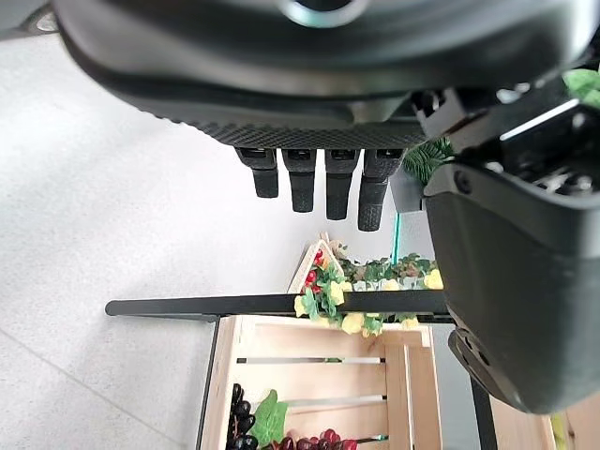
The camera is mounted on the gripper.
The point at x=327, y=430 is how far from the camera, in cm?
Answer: Depth: 43.4 cm.
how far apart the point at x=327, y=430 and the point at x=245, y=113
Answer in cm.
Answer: Straight line: 49.5 cm.
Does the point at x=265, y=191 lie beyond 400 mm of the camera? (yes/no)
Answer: no
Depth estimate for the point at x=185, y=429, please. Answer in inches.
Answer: 27.6 in or so.
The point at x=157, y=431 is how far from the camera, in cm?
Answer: About 64.2 cm from the camera.
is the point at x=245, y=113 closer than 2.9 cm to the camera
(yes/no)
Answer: no
